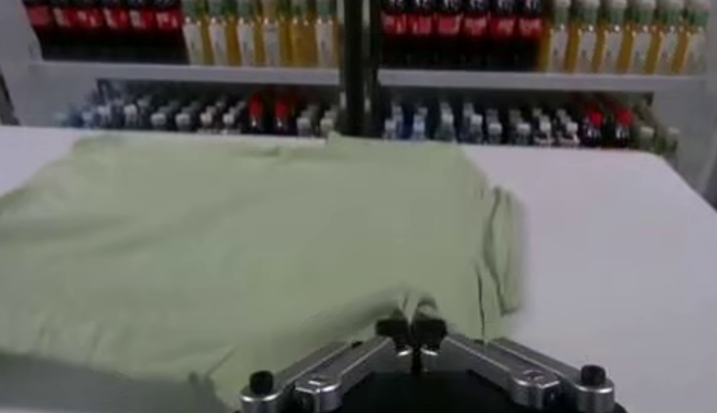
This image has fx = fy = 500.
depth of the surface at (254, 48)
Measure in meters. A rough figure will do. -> 1.4 meters
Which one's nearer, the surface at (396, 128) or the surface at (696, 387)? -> The surface at (696, 387)
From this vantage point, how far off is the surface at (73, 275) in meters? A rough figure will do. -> 0.4 meters
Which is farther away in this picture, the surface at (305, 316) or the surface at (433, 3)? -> The surface at (433, 3)
